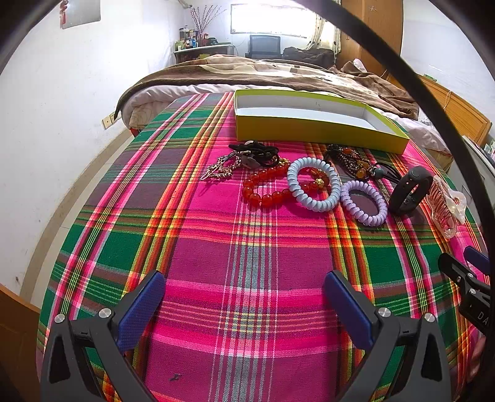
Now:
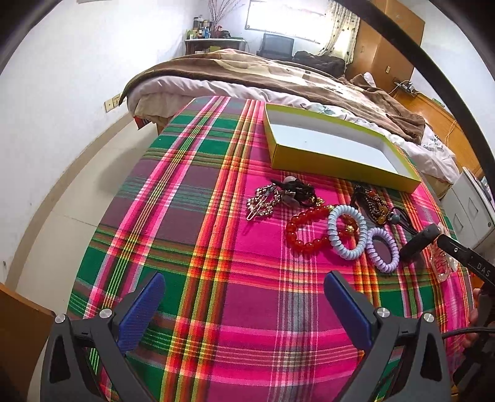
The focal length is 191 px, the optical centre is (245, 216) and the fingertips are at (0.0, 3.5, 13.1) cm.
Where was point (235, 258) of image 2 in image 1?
[189, 215]
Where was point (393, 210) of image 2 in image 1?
[377, 165]
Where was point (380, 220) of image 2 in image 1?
[359, 174]
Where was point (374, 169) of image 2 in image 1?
[348, 127]
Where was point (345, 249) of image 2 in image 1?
[310, 199]
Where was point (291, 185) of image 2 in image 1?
[248, 146]
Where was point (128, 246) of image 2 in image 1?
[101, 218]
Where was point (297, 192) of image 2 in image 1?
[256, 153]
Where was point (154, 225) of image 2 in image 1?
[124, 198]
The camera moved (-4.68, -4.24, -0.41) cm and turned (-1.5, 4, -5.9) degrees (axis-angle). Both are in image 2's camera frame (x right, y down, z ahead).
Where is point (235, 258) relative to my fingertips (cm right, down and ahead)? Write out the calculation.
Match in image 1: (189, 215)
Lens distortion: small
With the camera's turn undone = (189, 215) rotated by (1.5, -4, 5.9) degrees = (175, 203)
Parallax in x = 175 - 235 = -60 px
Pixels from centre = 175 - 245 = -70 px
Depth = (focal length * move right - pixels from centre * move ahead) / parallax = (191 * (-4.68) - (-70) * (-0.41)) / (-60) = (-893.88 - 28.7) / (-60) = -922.58 / (-60) = 15.4 cm
Right of the camera = (x - centre x) * depth / focal length = (235 - 245) * 15.4 / 191 = -0.8 cm
Down from the camera = (y - centre y) * depth / focal length = (258 - 216) * 15.4 / 191 = 3.4 cm
From the fingertips = (right, down, depth) - fingertips = (-0.8, 3.4, 15.4) - (0.0, 3.5, 13.1) = (-0.8, -0.1, 2.3) cm
Would closing now pinch that exact spot? no
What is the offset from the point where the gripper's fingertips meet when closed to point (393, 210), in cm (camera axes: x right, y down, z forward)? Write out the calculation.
Match in image 1: (377, 165)
Lens distortion: too large to triangulate
Depth ≈ 21.0 cm
Right of the camera ≈ 21.1 cm
Down from the camera ≈ -0.8 cm
From the fingertips = (right, down, depth) - fingertips = (21.1, -0.8, 21.0) - (0.0, 3.5, 13.1) = (21.1, -4.3, 7.9) cm
Would closing now pinch that exact spot? no
